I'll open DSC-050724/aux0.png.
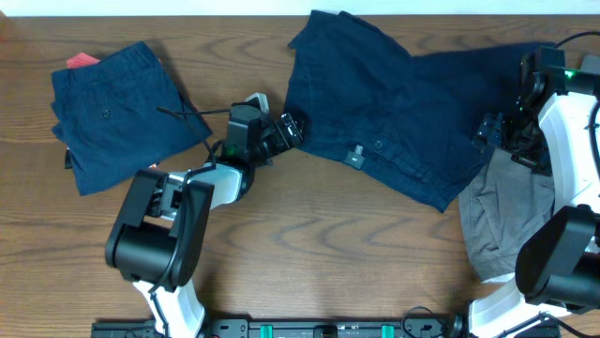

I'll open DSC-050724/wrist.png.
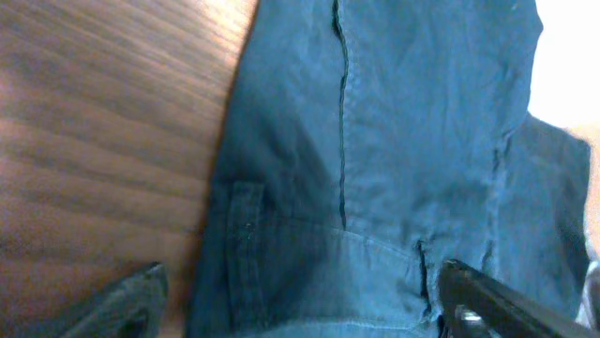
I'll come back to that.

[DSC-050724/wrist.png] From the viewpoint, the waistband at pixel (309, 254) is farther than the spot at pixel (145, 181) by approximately 4.6 centimeters.
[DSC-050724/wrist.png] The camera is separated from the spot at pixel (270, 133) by 14.1 centimeters.
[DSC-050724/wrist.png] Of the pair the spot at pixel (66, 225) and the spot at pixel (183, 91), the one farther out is the spot at pixel (183, 91).
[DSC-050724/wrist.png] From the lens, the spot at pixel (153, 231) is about 10.1 centimeters away.
